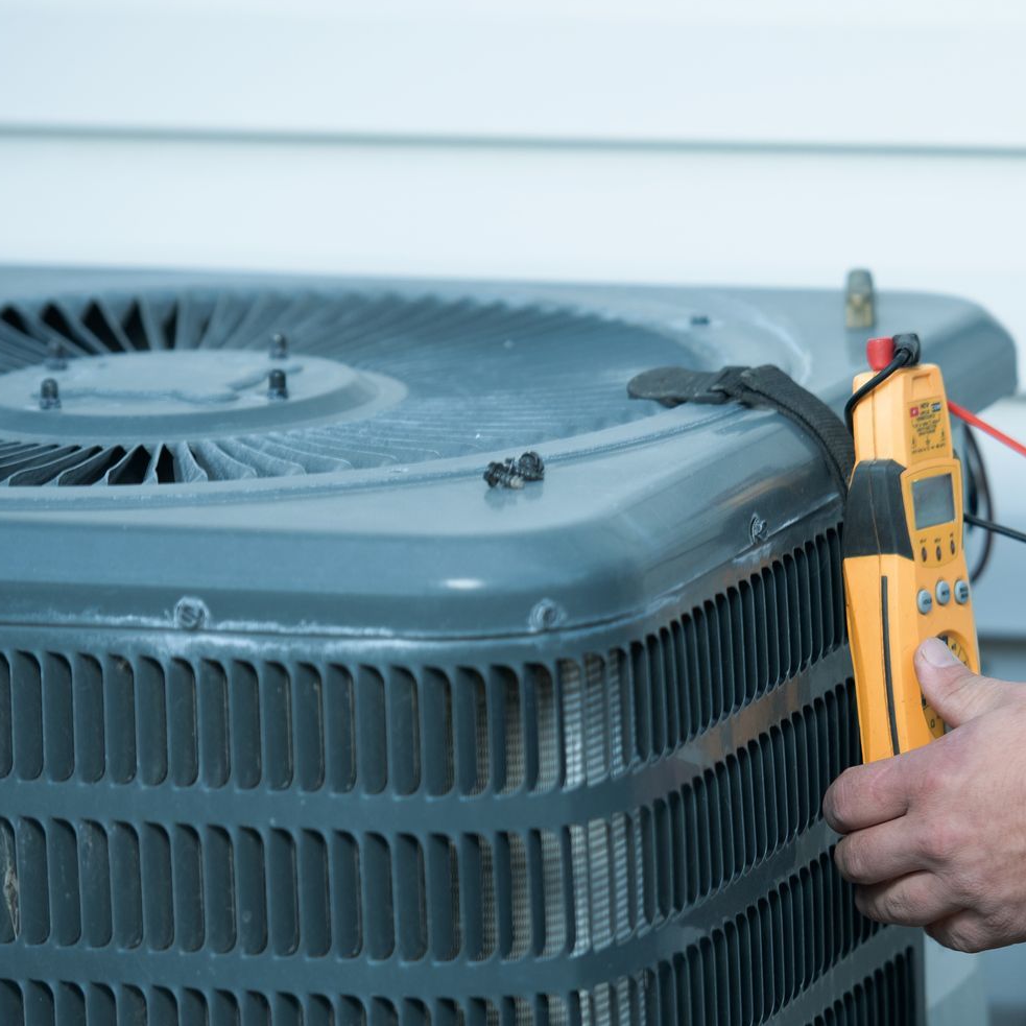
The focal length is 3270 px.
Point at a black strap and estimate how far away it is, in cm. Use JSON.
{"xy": [755, 396], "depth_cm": 125.7}
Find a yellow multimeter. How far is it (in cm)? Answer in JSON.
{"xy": [901, 548], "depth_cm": 121.2}
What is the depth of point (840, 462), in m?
1.246
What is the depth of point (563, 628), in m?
1.092
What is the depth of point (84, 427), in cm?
129.5
